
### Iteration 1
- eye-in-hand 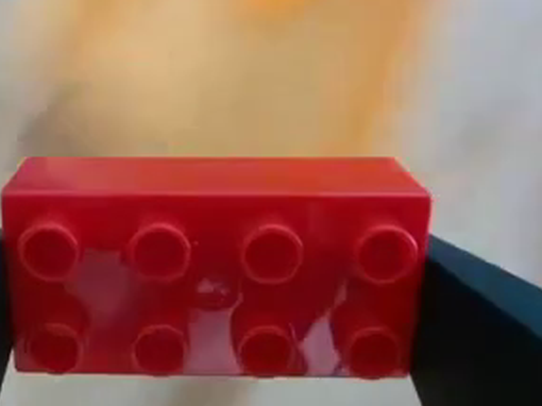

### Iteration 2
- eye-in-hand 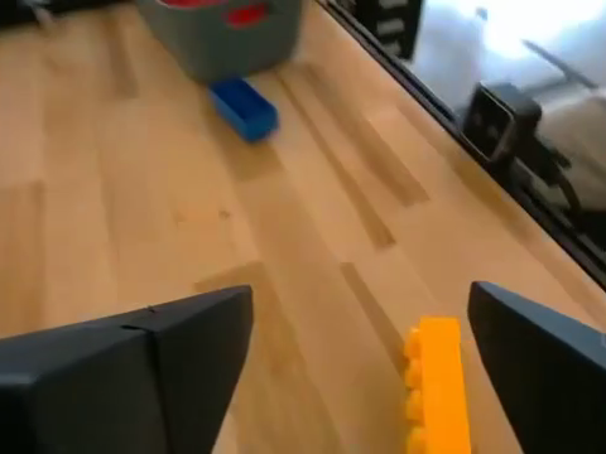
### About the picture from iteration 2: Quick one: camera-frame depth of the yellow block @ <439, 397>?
Roughly 178 mm from the viewpoint.

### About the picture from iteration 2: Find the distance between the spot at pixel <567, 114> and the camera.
Estimated at 629 mm.

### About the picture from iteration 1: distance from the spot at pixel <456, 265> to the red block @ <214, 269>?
Around 35 mm.

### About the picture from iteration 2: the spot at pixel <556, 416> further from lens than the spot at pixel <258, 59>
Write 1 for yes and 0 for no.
0

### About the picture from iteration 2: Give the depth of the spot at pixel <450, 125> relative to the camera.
It's 343 mm away.

